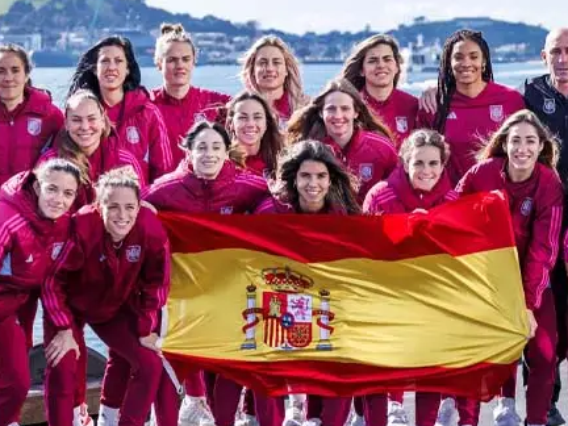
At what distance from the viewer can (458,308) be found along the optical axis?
892 cm

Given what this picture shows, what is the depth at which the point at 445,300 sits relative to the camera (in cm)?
895

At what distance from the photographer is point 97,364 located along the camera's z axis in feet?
37.5

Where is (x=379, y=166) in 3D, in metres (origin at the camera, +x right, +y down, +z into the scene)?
(0.52, -0.25, 9.46)

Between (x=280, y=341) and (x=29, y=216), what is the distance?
4.83 ft

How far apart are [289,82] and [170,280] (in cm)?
179

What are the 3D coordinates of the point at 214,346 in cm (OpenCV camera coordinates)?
(-35, 67, 885)

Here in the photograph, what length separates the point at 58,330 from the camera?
8.40 m

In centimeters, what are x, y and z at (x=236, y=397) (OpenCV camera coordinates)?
(-24, 93, 878)

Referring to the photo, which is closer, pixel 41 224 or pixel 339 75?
pixel 41 224

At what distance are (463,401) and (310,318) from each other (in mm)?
893

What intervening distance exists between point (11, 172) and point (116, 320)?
3.59 feet

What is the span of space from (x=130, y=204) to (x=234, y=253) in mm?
861

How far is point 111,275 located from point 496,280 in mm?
1968

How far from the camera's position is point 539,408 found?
348 inches

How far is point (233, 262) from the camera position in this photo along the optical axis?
8997 mm

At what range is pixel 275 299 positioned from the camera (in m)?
8.98

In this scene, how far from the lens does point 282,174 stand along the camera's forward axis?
8.99m

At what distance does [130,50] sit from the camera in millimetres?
9587
